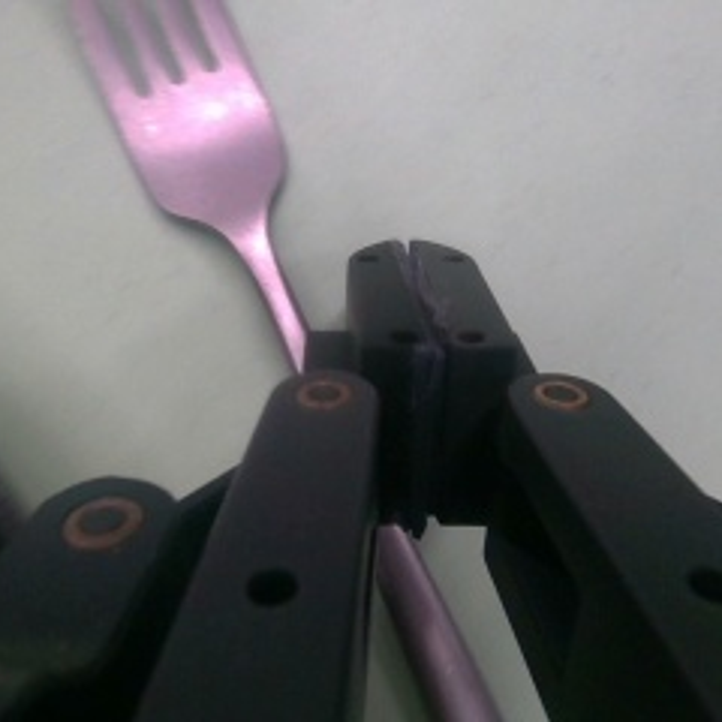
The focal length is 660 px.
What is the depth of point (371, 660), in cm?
10.0
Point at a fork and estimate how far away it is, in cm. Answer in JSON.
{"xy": [191, 112], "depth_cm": 10.9}
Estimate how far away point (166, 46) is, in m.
0.109
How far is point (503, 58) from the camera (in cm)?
11.7
